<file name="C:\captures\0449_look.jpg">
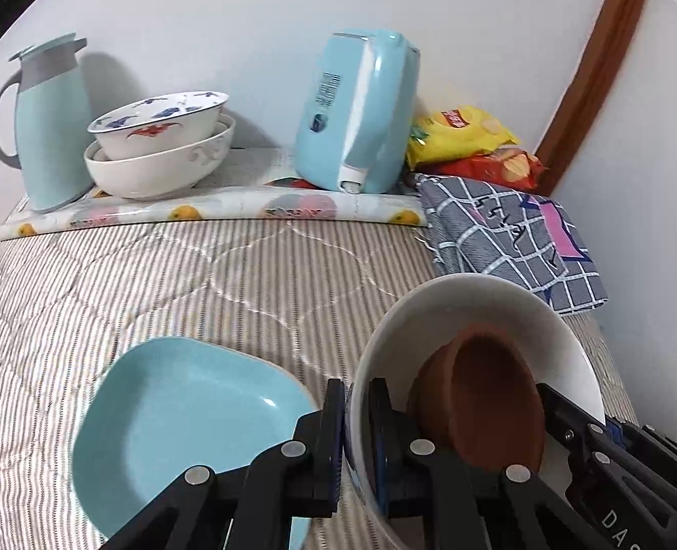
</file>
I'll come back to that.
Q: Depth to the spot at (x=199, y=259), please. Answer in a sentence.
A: The spot at (x=199, y=259) lies at roughly 281 millimetres from the camera.
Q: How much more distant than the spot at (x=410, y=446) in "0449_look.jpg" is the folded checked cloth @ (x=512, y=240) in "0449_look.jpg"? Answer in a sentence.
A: Relative to the spot at (x=410, y=446) in "0449_look.jpg", the folded checked cloth @ (x=512, y=240) in "0449_look.jpg" is further back by 263 millimetres.
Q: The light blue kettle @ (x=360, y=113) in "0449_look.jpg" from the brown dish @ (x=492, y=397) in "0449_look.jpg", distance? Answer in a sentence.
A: Between the light blue kettle @ (x=360, y=113) in "0449_look.jpg" and the brown dish @ (x=492, y=397) in "0449_look.jpg", the distance is 255 millimetres.
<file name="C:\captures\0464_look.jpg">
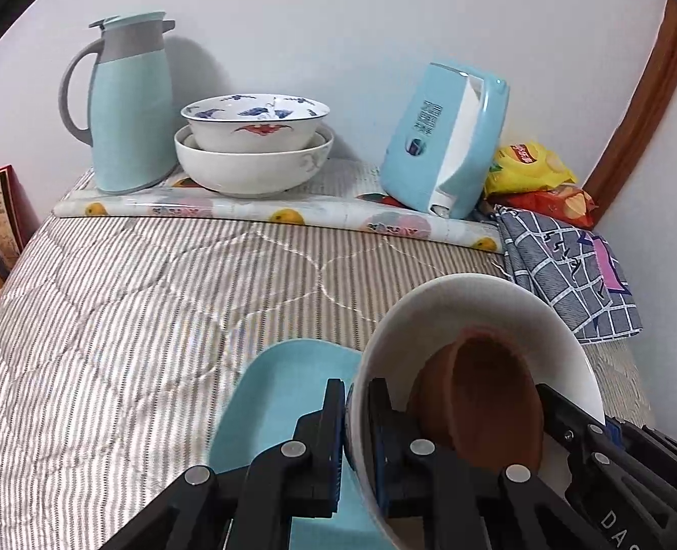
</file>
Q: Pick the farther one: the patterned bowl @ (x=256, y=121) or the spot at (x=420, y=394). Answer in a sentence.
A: Of the patterned bowl @ (x=256, y=121) and the spot at (x=420, y=394), the one sitting further away is the patterned bowl @ (x=256, y=121).
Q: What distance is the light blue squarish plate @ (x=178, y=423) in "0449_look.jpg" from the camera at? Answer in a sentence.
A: The light blue squarish plate @ (x=178, y=423) in "0449_look.jpg" lies at roughly 173 millimetres from the camera.
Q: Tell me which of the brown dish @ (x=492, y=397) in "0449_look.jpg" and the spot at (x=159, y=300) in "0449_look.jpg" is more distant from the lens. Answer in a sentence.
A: As for the brown dish @ (x=492, y=397) in "0449_look.jpg" and the spot at (x=159, y=300) in "0449_look.jpg", the farther away is the spot at (x=159, y=300) in "0449_look.jpg".
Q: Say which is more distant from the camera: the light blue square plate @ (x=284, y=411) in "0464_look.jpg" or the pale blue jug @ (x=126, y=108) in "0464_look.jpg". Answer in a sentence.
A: Checking the light blue square plate @ (x=284, y=411) in "0464_look.jpg" against the pale blue jug @ (x=126, y=108) in "0464_look.jpg", the farther from the camera turns out to be the pale blue jug.
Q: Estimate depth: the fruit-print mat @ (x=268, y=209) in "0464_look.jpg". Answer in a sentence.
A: The fruit-print mat @ (x=268, y=209) in "0464_look.jpg" has a depth from the camera of 327 millimetres.
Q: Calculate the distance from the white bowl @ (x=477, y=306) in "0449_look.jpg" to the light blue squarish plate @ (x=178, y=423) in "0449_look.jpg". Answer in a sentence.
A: The distance separating the white bowl @ (x=477, y=306) in "0449_look.jpg" and the light blue squarish plate @ (x=178, y=423) in "0449_look.jpg" is roughly 197 millimetres.
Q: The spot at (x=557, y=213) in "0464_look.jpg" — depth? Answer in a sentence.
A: The estimated depth of the spot at (x=557, y=213) in "0464_look.jpg" from the camera is 382 millimetres.
